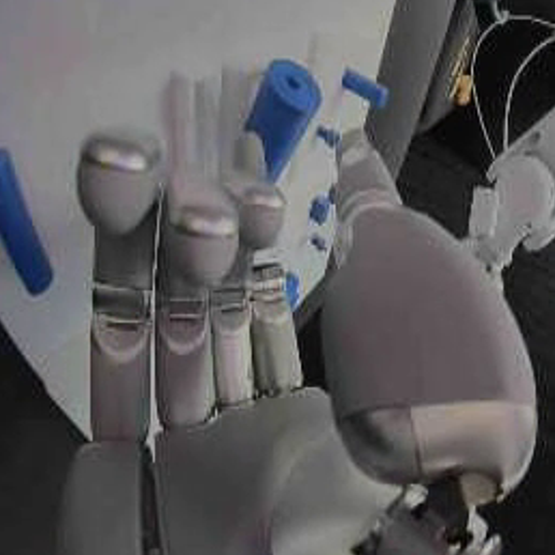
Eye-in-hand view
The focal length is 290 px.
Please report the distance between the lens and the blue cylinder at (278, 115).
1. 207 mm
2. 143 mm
2

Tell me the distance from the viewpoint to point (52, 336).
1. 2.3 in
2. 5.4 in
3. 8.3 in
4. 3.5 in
2

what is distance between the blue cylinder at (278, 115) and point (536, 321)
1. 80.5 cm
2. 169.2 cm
2

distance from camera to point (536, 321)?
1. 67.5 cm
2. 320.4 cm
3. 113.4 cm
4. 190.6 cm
3

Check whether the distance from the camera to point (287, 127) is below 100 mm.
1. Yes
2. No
2

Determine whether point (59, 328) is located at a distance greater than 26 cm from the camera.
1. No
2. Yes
1

